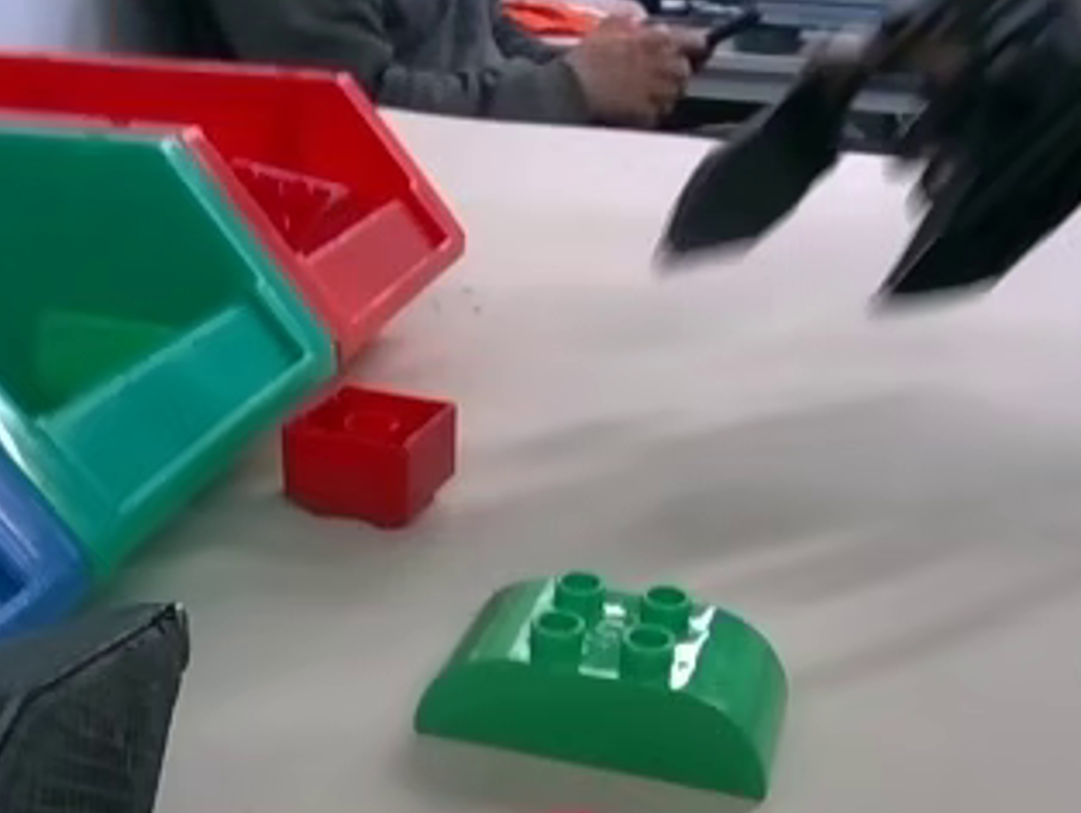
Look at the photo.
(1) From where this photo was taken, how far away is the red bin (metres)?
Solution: 0.45 metres
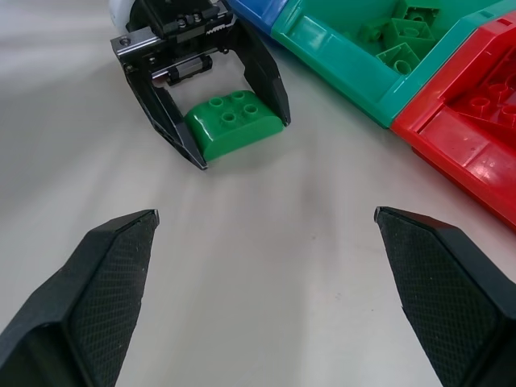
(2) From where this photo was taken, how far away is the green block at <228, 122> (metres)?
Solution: 0.19 metres
